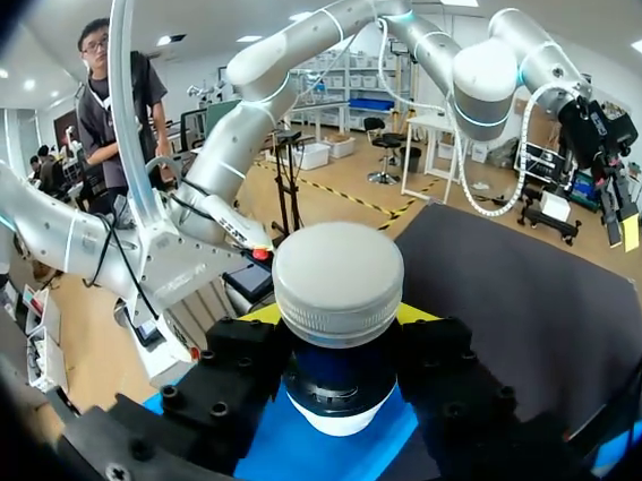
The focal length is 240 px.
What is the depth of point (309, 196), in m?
2.19
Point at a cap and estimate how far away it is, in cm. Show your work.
Position in the image: (337, 271)
Edge pixels: (274, 285), (401, 285)
Span in the image = 401 - 274 = 127 px
Actual span: about 4.1 cm
Depth = focal length * actual span / span in the image = 240 * 4.1 / 127 = 7.7 cm
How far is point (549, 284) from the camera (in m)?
0.32
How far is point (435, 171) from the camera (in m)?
2.67
